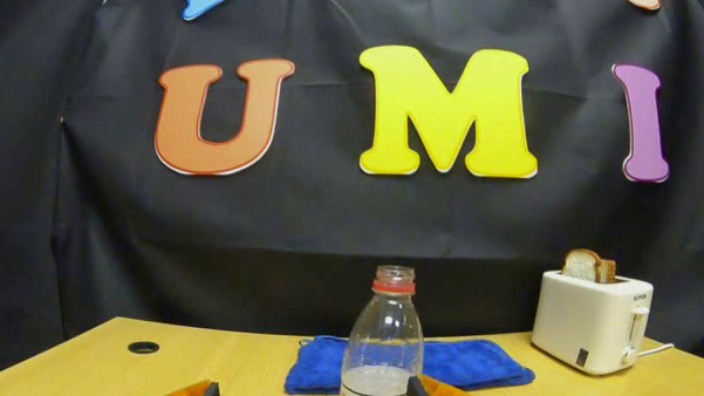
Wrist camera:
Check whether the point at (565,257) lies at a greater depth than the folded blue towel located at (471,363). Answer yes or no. Yes
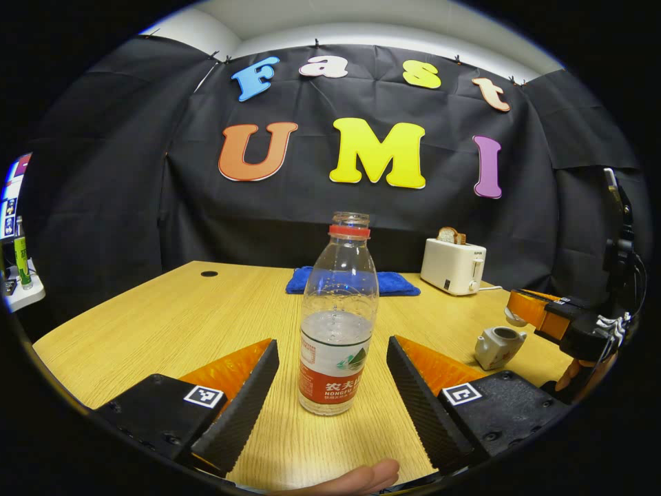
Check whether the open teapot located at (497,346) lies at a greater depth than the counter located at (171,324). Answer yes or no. No
